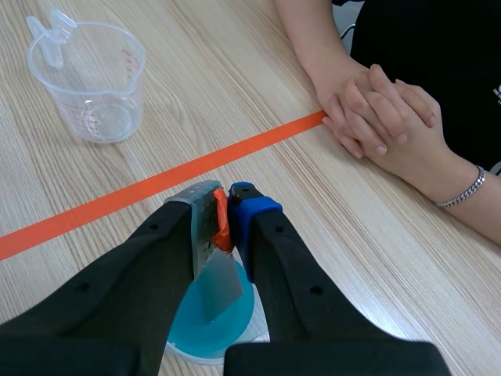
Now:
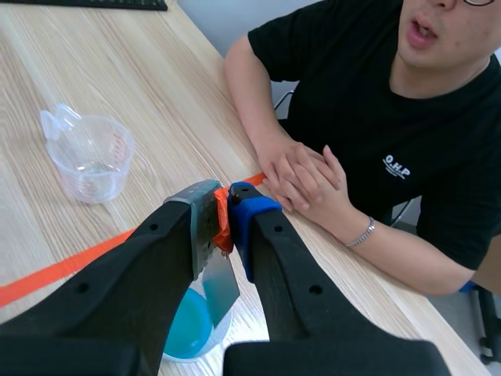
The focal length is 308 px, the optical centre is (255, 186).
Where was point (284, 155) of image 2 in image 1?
[353, 81]
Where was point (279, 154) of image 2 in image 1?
[346, 82]
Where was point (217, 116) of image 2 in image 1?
[262, 43]
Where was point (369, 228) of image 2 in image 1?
[478, 180]
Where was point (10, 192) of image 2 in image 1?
[3, 129]
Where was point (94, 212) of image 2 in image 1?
[104, 155]
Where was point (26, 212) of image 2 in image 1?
[21, 154]
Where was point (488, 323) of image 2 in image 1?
out of view
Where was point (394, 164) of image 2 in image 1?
out of view
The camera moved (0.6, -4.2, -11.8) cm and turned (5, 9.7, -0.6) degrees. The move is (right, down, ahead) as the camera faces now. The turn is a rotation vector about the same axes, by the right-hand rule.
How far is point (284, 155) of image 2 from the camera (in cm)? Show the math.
Same point in image 1: (353, 81)
Lens distortion: small
With the camera's turn undone = (353, 81) rotated by (-5, -9.7, 0.6) degrees = (297, 114)
Parallax in y = 114 - 155 = -41 px
Pixels from centre = 114 - 186 = -72 px
Depth = (focal length × move down - pixels from centre × move ahead) / parallax = (308 × (-4.2) - (-72) × (-11.8)) / (-41) = (-1293.6 - 849.6) / (-41) = -2143.2 / (-41) = 52.3 cm
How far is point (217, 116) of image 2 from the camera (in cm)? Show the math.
Same point in image 1: (262, 43)
Lens distortion: small
With the camera's turn undone = (262, 43) rotated by (-5, -9.7, 0.6) degrees = (212, 73)
Parallax in y = 73 - 116 = -43 px
Pixels from centre = 73 - 186 = -113 px
Depth = (focal length × move down - pixels from centre × move ahead) / parallax = (308 × (-4.2) - (-113) × (-11.8)) / (-43) = (-1293.6 - 1333.4) / (-43) = -2627 / (-43) = 61.1 cm
